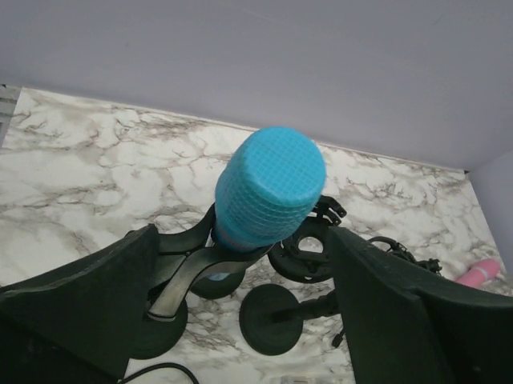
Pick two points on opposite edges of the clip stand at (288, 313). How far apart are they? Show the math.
Actual span ≈ 9.5 cm
Opposite edges: (266, 284), (301, 331)
Span in pixels = √((301 − 266)² + (331 − 284)²) = 59 px
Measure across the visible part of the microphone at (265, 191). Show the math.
Actual span ≈ 3.9 cm
Opposite edges: (226, 167), (306, 216)
Span in pixels = √((306 − 226)² + (216 − 167)²) = 94 px
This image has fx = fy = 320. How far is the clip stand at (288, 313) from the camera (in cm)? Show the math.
Depth = focal length × actual span / span in pixels = 320 × 9.5 / 59 = 51.5 cm
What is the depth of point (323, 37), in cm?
49.2
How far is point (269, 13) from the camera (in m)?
0.450
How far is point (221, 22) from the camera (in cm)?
45.8
